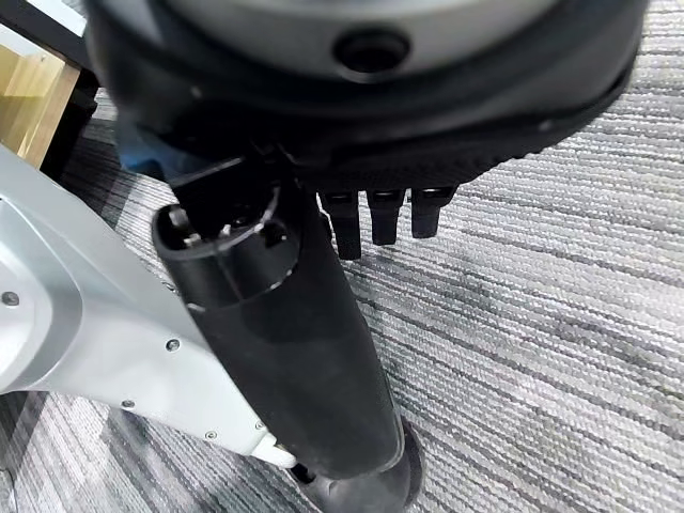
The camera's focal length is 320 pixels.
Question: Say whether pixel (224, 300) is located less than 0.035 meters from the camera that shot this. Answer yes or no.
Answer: No

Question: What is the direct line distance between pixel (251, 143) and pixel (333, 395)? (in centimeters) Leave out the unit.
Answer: 6.5

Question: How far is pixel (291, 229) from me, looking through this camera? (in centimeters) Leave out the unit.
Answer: 6.2

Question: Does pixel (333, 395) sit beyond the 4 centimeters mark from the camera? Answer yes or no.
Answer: Yes

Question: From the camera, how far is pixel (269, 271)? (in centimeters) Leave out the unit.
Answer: 6.2

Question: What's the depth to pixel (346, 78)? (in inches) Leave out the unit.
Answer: 1.7

